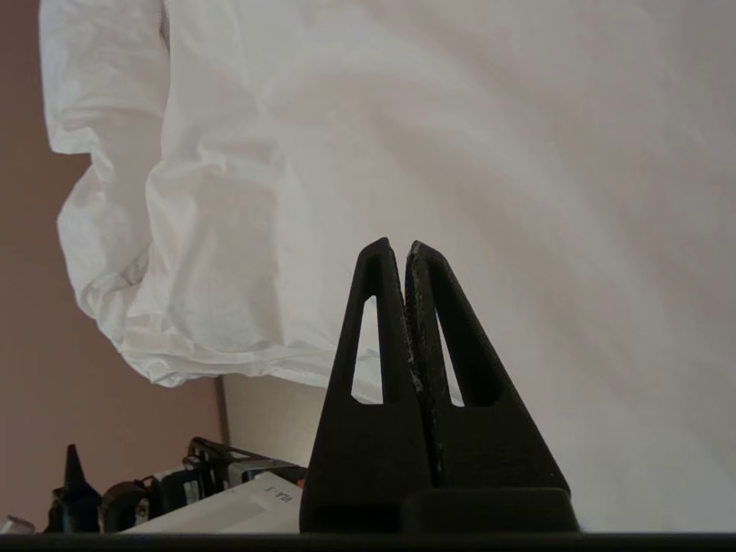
Q1. what's the real distance the broad smooth white cloth at 527,154 to the spot at 287,251
In centimetres, please. No need to be exact. Use a full sentence.
A1. A straight line from the broad smooth white cloth at 527,154 to the spot at 287,251 would be 32 cm long.

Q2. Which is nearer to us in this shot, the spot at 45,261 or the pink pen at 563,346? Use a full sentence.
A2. This image doesn't seem to have a pink pen in it.

